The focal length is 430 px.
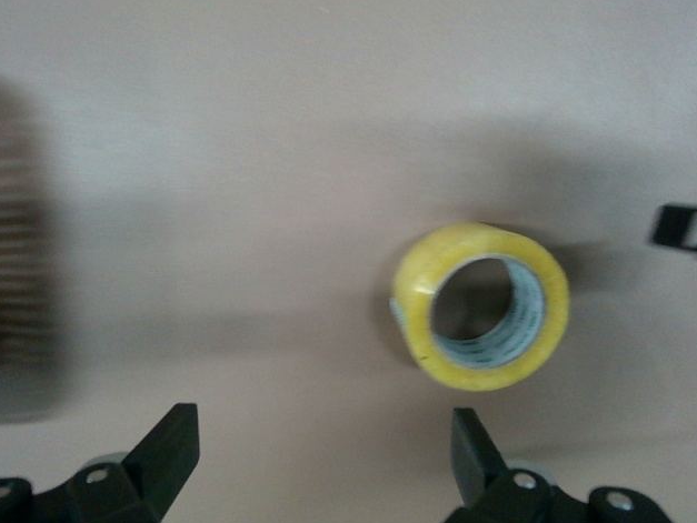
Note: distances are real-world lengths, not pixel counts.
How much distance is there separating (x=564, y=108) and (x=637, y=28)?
0.07 metres

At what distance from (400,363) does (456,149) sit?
0.538 ft

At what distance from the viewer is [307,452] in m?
0.34

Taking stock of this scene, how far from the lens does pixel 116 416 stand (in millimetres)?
327

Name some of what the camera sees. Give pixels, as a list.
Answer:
- whole ring [483,308]

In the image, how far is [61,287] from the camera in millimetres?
304

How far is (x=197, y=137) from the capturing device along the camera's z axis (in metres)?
0.29

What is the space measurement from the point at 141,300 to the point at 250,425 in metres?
0.13

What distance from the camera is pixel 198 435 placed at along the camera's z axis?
6.04 inches

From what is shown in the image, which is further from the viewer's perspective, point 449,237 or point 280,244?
point 280,244

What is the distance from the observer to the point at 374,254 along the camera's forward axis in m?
0.31

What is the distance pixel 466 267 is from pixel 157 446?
9.63 inches

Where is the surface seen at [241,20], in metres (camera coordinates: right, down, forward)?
(-0.068, -0.154, 0.276)

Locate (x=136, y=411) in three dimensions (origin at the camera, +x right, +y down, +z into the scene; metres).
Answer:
(-0.163, 0.115, 0.327)

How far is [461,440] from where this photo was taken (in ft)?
0.44

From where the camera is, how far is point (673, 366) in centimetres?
34.6

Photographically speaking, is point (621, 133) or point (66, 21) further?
point (621, 133)

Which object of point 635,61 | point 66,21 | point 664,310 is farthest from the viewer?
point 664,310
